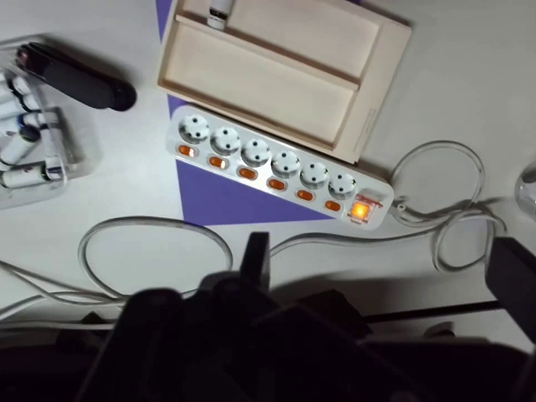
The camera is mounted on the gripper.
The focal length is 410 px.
For horizontal centring in the photo, must the larger lit orange switch travel left or right?
A) right
B) left
Answer: B
Which horizontal direction in the frame leads the long white power strip to the black stapler?
A) right
B) left
Answer: B
Is the long white power strip too wide for a 5 inches grip?
A) No
B) Yes
Answer: A
Camera directions only: what left/right, up/down and forward/back move takes the wooden tray at pixel x=258, y=84 to the larger lit orange switch at pixel x=360, y=210?
A) 5.5 inches to the left, 6.7 inches down and 1.0 inches forward
B) 5.5 inches to the right, 6.7 inches up and 1.0 inches forward
C) 5.5 inches to the left, 6.7 inches up and 1.0 inches forward
D) 5.5 inches to the right, 6.7 inches down and 1.0 inches forward
Answer: D
To drag the long white power strip across to the black stapler, does it go up or down in the image?
A) down
B) up
Answer: B
